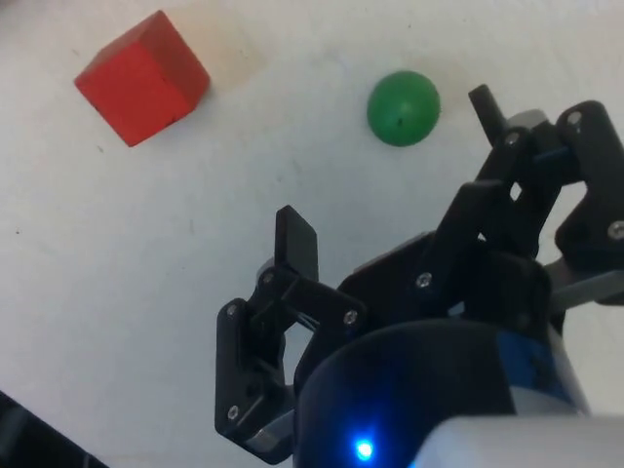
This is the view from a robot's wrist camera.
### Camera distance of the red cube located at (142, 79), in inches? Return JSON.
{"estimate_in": 12.9}

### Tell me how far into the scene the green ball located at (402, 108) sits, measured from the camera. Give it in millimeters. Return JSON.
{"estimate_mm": 341}

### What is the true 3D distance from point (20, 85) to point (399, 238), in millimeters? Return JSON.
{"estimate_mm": 280}

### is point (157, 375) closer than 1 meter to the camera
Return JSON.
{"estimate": true}

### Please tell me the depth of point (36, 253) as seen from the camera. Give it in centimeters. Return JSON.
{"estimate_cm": 48.0}

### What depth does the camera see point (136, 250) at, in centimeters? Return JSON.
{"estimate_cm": 47.2}

